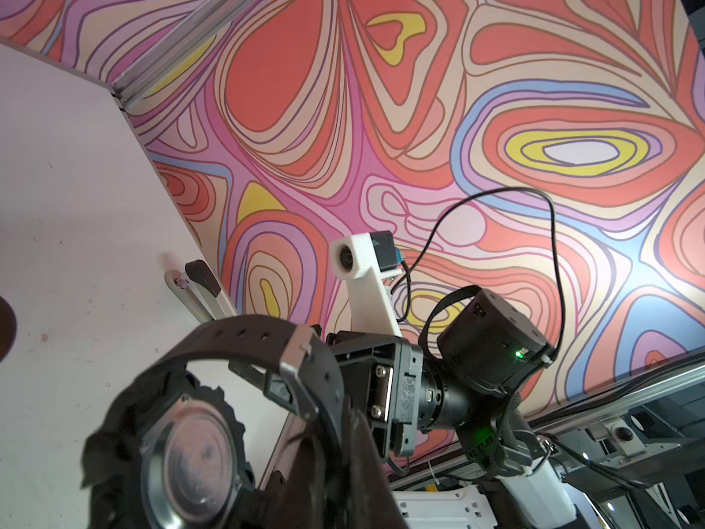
Input: For this image, is the camera closer to the spot at 263,274 or not, when compared with the spot at 156,236?
Options: No | Yes
Output: No
Input: Could you estimate how far the spot at 91,142 is from the camera?
Options: 445 mm | 3997 mm | 925 mm | 1923 mm
Output: 445 mm
Input: I'd like to know the distance between the spot at 156,236 and the spot at 524,301.
Options: 1413 mm | 707 mm
Output: 707 mm
